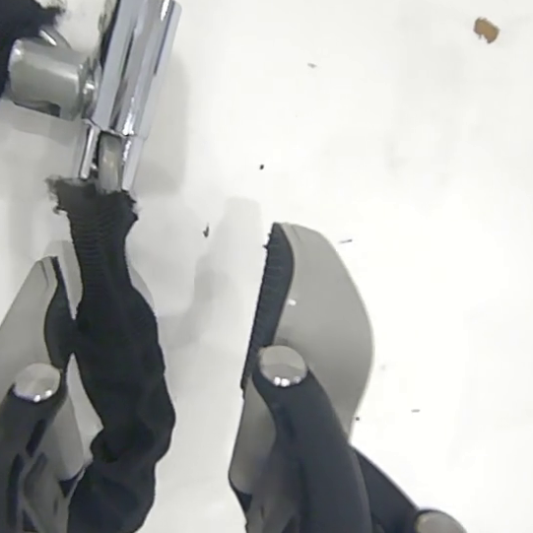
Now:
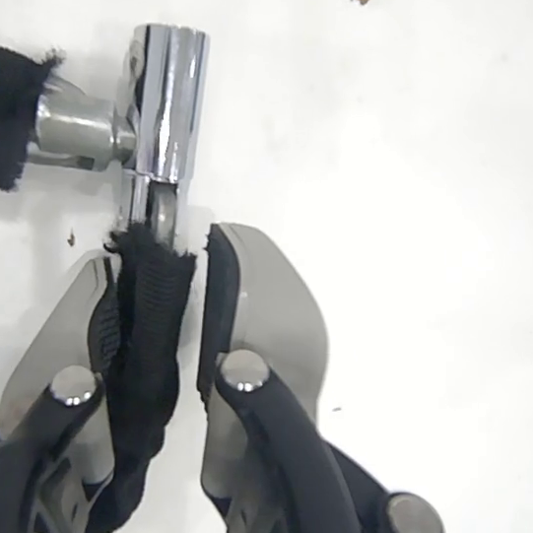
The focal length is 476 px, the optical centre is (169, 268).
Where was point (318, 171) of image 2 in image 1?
[428, 192]
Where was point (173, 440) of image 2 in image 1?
hidden
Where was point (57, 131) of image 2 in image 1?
moved
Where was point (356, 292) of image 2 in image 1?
[447, 305]
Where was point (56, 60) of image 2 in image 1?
moved
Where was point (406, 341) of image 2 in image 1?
[486, 356]
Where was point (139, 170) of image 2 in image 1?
moved
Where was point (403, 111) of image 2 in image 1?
[512, 143]
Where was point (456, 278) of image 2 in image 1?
out of view
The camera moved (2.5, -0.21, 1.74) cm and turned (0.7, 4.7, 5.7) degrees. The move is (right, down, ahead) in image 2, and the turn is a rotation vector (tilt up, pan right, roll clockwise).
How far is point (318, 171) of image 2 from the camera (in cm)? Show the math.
In image 1: (428, 192)
Lens distortion: too large to triangulate
Estimated depth ≈ 14.0 cm
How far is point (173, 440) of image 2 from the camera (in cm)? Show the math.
In image 1: hidden, so can't triangulate
Estimated depth ≈ 15.2 cm
